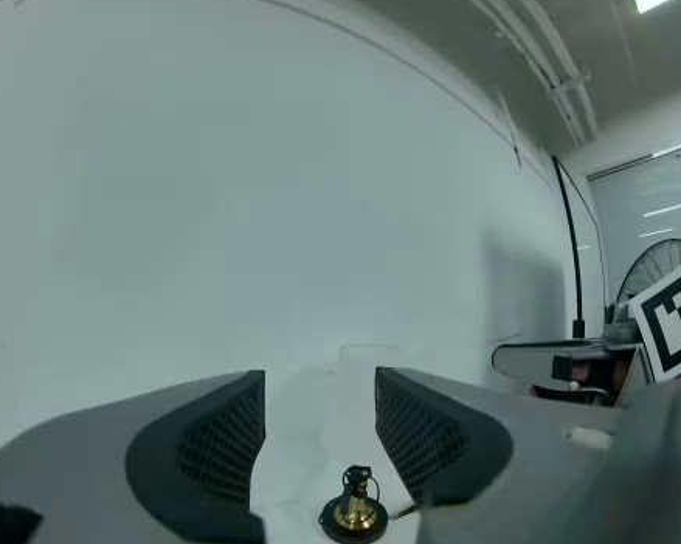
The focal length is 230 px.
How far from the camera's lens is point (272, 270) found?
44.0 cm

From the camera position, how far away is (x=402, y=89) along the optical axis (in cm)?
71.5

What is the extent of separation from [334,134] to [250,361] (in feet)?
1.85

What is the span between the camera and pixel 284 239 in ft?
1.50

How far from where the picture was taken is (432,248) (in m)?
0.67

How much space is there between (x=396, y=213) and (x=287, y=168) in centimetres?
31.0

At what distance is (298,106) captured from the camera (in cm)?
49.7

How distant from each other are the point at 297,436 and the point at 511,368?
1.401 feet

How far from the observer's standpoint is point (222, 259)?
0.40 meters

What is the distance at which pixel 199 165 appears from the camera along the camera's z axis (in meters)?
0.38

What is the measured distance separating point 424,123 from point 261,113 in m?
0.61

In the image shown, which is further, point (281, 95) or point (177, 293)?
point (281, 95)

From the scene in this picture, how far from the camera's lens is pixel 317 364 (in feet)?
1.53

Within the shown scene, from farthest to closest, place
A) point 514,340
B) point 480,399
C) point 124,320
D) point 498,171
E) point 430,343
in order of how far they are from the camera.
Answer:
1. point 498,171
2. point 514,340
3. point 430,343
4. point 124,320
5. point 480,399

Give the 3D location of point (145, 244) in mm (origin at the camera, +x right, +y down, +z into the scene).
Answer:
(-340, -42, 329)

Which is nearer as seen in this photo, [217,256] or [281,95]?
[217,256]

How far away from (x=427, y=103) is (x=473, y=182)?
0.38 meters

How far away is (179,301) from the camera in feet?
1.16

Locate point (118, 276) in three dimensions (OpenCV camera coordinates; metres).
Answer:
(-0.375, 0.017, 0.303)

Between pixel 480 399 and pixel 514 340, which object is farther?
pixel 514 340

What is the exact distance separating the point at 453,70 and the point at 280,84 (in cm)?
127.7

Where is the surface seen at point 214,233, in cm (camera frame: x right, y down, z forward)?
(-23.2, -6.9, 39.2)

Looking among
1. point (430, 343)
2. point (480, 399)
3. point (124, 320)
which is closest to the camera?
point (480, 399)
